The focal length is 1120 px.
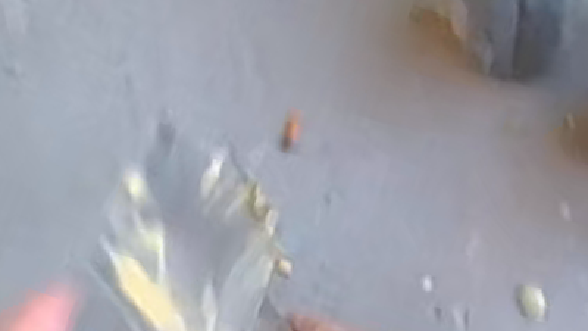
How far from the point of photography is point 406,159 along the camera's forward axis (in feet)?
2.984

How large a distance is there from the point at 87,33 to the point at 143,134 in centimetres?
11.3

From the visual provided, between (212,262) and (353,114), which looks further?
(353,114)

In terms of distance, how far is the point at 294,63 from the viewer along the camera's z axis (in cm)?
96.7

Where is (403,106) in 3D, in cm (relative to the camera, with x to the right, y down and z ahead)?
(9.1, -4.9, 93.0)

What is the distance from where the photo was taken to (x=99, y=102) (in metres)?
0.970

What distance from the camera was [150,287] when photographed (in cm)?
32.2

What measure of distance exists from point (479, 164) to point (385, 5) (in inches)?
6.85

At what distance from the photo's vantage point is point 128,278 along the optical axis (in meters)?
0.315

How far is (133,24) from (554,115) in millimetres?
376

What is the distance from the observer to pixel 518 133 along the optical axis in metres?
0.903

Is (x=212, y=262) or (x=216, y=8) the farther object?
(x=216, y=8)

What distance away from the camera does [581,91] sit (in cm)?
90.9

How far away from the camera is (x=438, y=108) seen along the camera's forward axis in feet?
3.034

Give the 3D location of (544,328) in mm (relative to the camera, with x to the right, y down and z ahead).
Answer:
(188, 123, 831)

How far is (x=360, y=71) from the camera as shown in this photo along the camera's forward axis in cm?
95.0

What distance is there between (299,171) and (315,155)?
0.063 feet

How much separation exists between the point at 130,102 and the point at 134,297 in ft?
2.183

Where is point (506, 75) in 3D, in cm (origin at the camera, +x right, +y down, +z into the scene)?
(17.6, -7.5, 92.1)

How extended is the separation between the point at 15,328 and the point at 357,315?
0.592m
